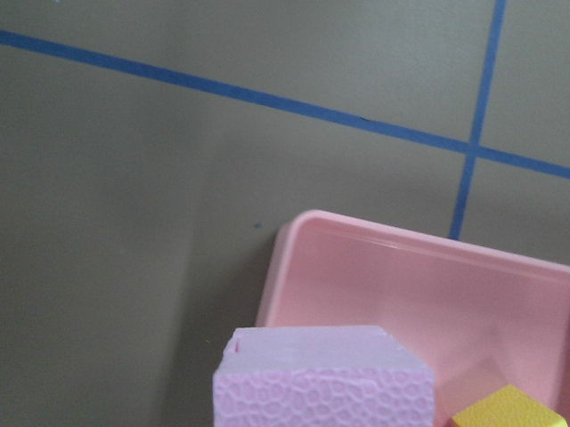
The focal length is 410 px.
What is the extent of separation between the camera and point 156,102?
12.20 inches

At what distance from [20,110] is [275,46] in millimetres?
193

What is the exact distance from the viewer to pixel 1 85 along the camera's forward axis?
29.4 centimetres

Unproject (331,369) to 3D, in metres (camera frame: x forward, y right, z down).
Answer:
(0.116, 0.013, 0.043)

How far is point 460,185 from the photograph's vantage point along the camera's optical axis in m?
0.35

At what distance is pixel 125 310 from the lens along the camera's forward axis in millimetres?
305

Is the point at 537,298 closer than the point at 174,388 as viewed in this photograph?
No

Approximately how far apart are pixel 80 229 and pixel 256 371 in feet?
0.77

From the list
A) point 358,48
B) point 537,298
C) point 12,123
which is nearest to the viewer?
point 12,123

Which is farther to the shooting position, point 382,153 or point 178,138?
point 382,153

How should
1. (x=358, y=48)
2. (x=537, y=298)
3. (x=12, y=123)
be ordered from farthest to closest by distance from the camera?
(x=537, y=298), (x=358, y=48), (x=12, y=123)

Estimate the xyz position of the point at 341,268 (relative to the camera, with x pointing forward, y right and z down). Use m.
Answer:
(0.327, 0.045, 0.042)

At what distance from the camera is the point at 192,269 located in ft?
1.03

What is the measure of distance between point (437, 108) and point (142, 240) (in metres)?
0.26

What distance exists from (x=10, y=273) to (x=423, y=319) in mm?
317

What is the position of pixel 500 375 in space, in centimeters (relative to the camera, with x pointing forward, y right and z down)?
(35.3, 18.5, 13.8)

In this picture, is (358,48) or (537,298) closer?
(358,48)

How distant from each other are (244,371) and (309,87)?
258mm

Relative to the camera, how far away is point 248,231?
32.1cm

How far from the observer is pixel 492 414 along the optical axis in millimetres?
323

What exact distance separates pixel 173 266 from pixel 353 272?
0.459 feet

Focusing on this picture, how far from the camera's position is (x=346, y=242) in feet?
1.08

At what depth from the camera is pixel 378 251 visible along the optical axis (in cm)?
33.3
